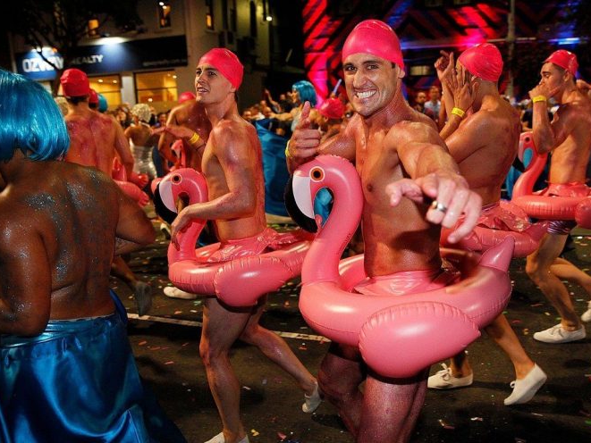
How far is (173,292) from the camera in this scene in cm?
629

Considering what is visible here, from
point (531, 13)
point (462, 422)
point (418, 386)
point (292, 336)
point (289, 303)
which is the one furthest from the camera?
point (531, 13)

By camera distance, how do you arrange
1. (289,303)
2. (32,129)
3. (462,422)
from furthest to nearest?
(289,303) → (462,422) → (32,129)

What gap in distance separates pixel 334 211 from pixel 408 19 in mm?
22317

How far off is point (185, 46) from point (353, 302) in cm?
2301

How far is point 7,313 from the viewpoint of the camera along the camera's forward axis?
1.76 m

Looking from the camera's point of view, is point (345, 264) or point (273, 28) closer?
point (345, 264)

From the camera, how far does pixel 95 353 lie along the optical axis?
1.97m

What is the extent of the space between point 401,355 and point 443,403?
214 centimetres

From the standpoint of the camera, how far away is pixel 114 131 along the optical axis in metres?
6.13

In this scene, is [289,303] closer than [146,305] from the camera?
No

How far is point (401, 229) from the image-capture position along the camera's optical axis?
88.1 inches

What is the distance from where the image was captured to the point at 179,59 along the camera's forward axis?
2328 cm

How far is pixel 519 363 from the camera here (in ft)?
11.6

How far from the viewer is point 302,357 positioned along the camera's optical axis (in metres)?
4.45

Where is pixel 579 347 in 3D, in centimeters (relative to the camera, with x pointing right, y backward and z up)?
(236, -440, -105)

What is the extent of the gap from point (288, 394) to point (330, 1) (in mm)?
22168

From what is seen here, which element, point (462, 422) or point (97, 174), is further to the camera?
point (462, 422)

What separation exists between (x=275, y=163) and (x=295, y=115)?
129 centimetres

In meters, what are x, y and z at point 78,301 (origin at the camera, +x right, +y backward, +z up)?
(-0.77, -1.98, -0.29)

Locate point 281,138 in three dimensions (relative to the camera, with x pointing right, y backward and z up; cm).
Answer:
(-24, -934, 142)

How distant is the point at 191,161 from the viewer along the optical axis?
4.42 m

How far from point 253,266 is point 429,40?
21.4 meters
